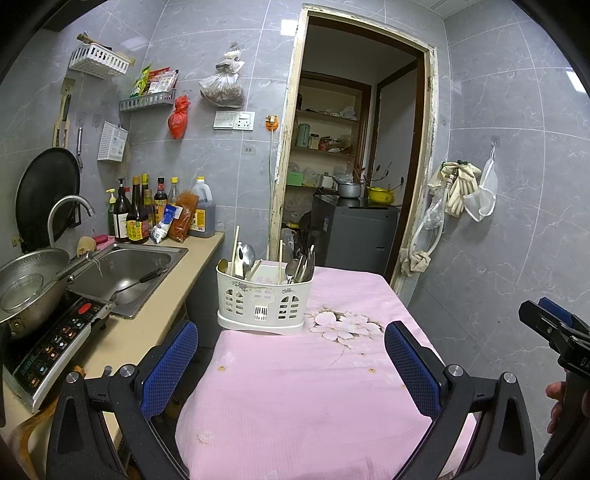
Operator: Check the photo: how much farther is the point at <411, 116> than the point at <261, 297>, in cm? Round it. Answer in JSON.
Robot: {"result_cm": 78}
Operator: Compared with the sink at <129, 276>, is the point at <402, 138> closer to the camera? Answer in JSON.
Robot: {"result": false}
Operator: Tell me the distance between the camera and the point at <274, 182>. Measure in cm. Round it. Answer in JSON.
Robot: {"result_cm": 93}
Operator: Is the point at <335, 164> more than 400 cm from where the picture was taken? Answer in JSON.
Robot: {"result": false}
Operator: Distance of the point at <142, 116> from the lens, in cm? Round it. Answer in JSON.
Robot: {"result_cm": 73}
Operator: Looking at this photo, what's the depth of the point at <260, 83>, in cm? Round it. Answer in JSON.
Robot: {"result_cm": 74}
